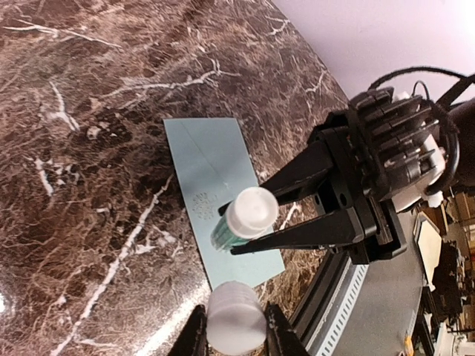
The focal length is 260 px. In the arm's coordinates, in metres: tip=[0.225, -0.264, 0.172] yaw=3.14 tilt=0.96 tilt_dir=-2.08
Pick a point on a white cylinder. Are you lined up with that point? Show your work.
White cylinder: pixel (236, 328)
Going straight down, the gripper lands at: (237, 314)
Offset right in the picture ≈ -0.007 m
Offset up in the picture ≈ -0.003 m
Picture right, in the arm's axes = (cos(yaw), sin(yaw)) = (cos(3.14), sin(3.14)) = (-1.000, 0.002)
Picture up, in the arm's axes = (-sin(yaw), cos(yaw)) = (-0.002, -1.000)
Move = offset right × picture right + offset up × picture up = -0.007 × (-1.000, 0.002) + (-0.003) × (-0.002, -1.000) = (0.007, 0.003) m
New position = tip + move = (0.225, -0.264) + (0.007, 0.003) = (0.232, -0.261) m
Distance to move = √(0.007² + 0.003²) = 0.008 m
Lined up (within 0.02 m)? 0.008 < 0.02, so yes
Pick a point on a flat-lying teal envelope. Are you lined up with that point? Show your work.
Flat-lying teal envelope: pixel (213, 166)
Going straight down, the gripper lands at: (237, 314)
Offset right in the picture ≈ 0.077 m (measured parallel to the ground, though from here the point appears left of the landing spot)
Offset up in the picture ≈ 0.142 m
Picture right, in the arm's axes = (cos(yaw), sin(yaw)) = (cos(3.14), sin(3.14)) = (-1.000, 0.002)
Picture up, in the arm's axes = (-sin(yaw), cos(yaw)) = (-0.002, -1.000)
Move = offset right × picture right + offset up × picture up = 0.077 × (-1.000, 0.002) + 0.142 × (-0.002, -1.000) = (-0.077, -0.142) m
New position = tip + move = (0.225, -0.264) + (-0.077, -0.142) = (0.148, -0.406) m
Distance to move = √((-0.077)² + (-0.142)²) = 0.162 m
Lined up (within 0.02 m)? 0.162 ≥ 0.02, so no
